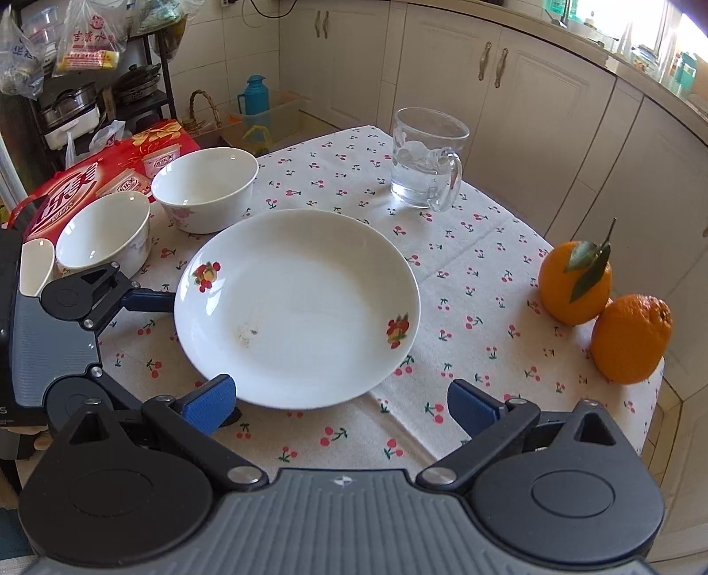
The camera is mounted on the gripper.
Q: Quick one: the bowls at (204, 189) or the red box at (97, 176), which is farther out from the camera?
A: That's the red box.
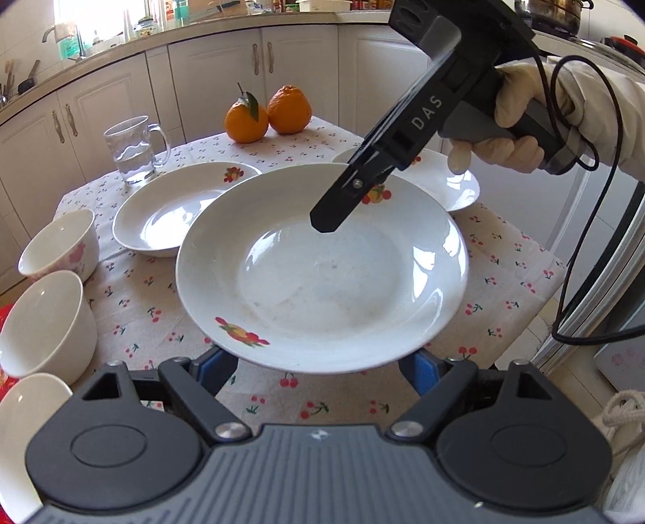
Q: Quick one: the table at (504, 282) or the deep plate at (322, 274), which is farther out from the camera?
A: That's the table.
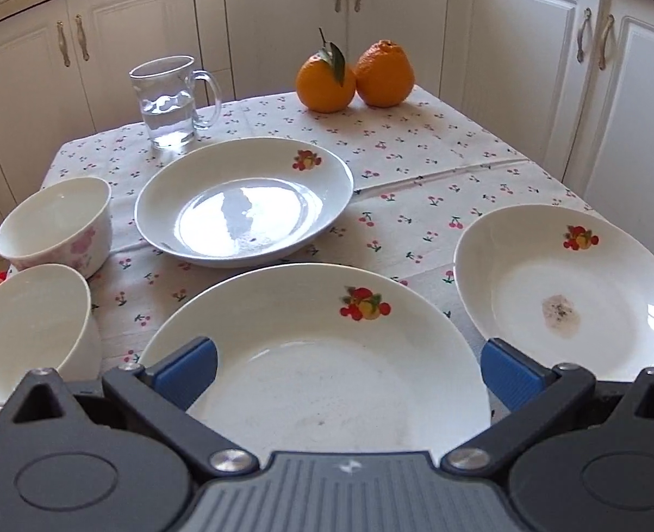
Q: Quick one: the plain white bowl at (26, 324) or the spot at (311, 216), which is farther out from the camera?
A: That's the spot at (311, 216).
